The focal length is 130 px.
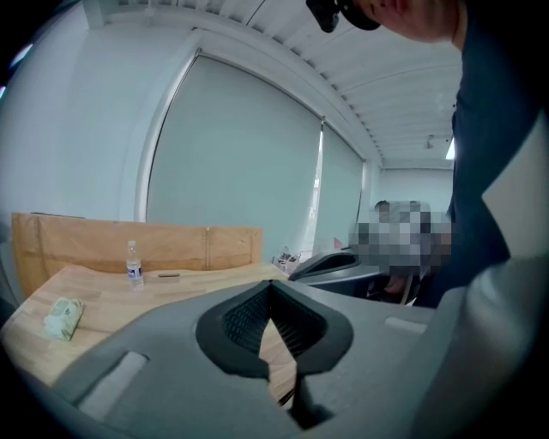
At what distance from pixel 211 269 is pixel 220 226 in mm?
309

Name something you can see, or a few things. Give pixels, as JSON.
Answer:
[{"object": "green packet", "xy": [64, 316]}, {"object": "water bottle", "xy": [133, 265]}]

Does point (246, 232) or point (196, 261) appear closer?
point (196, 261)

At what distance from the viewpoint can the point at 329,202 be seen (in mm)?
2008

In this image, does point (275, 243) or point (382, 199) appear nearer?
point (275, 243)

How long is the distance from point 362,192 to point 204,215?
11.323 ft

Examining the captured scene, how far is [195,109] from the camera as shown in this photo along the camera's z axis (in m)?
0.774

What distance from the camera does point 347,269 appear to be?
4.38 inches

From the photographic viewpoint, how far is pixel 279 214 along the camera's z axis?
57.02 inches

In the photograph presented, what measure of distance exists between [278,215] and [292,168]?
584 mm

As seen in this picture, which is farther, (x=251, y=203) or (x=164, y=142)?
(x=251, y=203)

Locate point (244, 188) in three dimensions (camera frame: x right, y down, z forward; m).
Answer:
(-0.267, -0.279, 1.161)

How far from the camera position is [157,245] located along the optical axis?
598 mm

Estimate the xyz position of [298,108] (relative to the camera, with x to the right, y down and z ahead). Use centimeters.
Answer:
(33.2, -145.8, 139.3)

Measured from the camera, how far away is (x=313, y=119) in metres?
1.574

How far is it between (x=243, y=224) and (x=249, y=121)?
1.006m

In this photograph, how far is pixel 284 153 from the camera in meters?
1.365

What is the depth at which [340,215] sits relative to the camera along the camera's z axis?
227.9 cm
